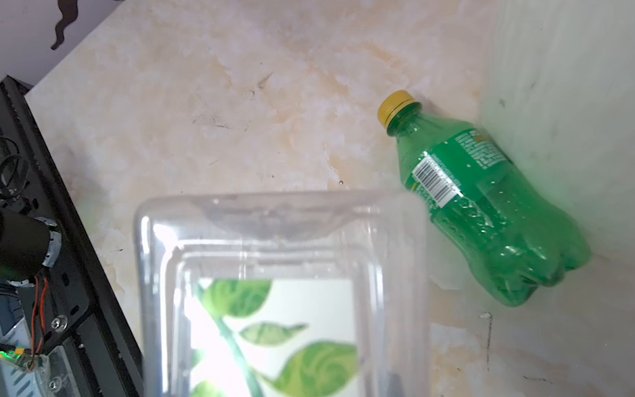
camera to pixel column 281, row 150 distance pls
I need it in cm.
33.4 cm
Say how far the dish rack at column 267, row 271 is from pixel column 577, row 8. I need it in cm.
not in view
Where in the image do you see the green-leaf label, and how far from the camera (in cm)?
column 284, row 311, 6.4 cm
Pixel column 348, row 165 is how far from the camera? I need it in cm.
31.2 cm
